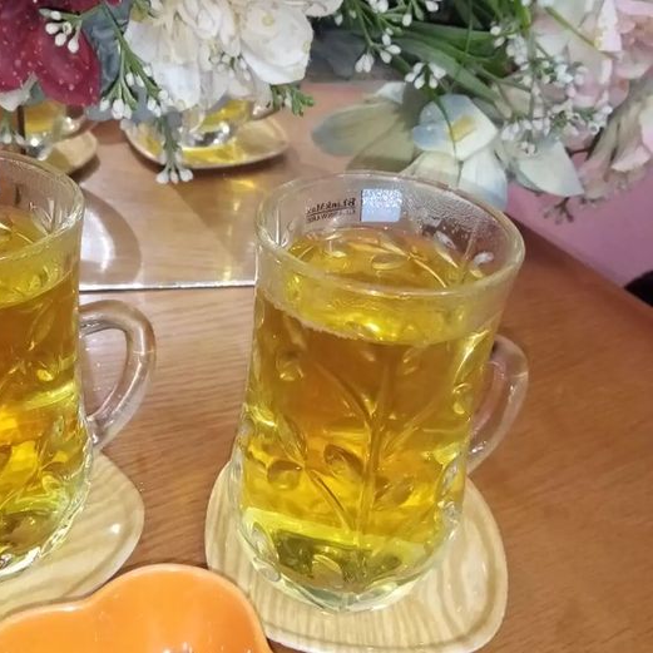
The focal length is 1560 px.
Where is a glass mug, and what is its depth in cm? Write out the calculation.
Location: (369, 380)
Endpoints: (331, 609), (406, 181)
Size in pixels = √((406 - 331)² + (609 - 181)²) = 435 px
True size ≈ 12.1 cm
Distance = focal length × true size / size in pixels = 1560 × 12.1 / 435 = 43.4 cm
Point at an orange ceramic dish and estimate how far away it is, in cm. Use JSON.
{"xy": [137, 619], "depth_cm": 43.6}
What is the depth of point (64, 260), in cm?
42.4
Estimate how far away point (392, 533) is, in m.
0.437
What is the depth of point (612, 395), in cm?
54.6
